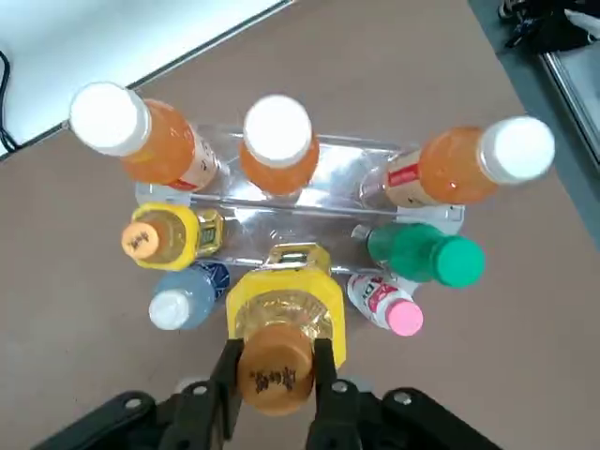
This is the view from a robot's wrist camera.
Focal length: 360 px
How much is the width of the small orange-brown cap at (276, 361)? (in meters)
I'd put it at 0.027 m.
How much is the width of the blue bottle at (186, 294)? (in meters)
I'd put it at 0.064 m.
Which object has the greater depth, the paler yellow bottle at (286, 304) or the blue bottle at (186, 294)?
The blue bottle is the farther one.
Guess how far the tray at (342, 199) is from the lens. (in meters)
About 0.403 m.
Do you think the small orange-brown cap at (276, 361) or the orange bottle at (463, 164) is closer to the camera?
The small orange-brown cap sits closer.
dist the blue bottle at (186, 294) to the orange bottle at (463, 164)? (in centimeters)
My estimate is 28.5 cm.
